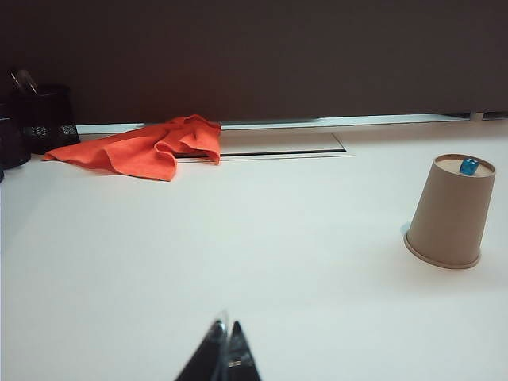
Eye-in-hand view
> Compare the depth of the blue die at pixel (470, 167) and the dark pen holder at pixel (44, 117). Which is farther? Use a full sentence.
In this photo, of the blue die at pixel (470, 167) and the dark pen holder at pixel (44, 117), the more distant one is the dark pen holder.
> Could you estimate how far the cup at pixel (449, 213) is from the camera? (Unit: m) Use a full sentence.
Along the camera's viewing axis, the cup at pixel (449, 213) is 0.332 meters out.
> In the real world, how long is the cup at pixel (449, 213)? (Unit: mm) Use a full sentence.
Along its longest axis, the cup at pixel (449, 213) measures 112 millimeters.
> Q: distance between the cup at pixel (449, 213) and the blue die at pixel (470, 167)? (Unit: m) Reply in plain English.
Straight-line distance, the cup at pixel (449, 213) to the blue die at pixel (470, 167): 0.044 meters.
